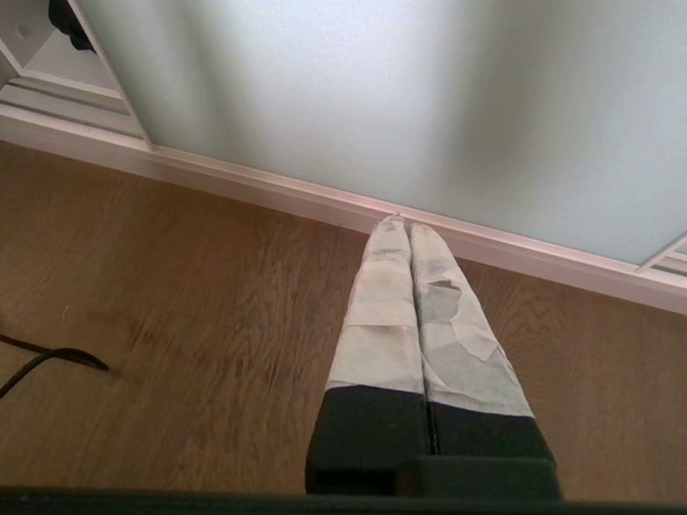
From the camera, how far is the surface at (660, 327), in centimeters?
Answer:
76.1 cm
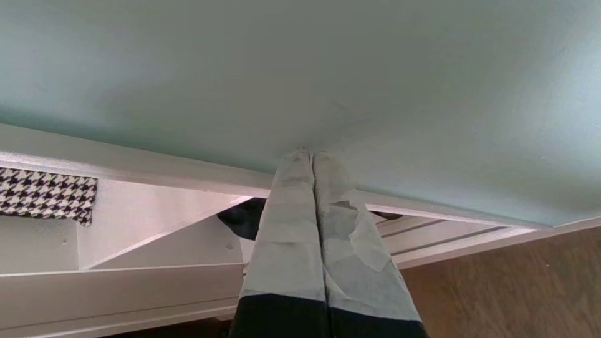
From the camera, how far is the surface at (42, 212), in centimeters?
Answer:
63.5 cm
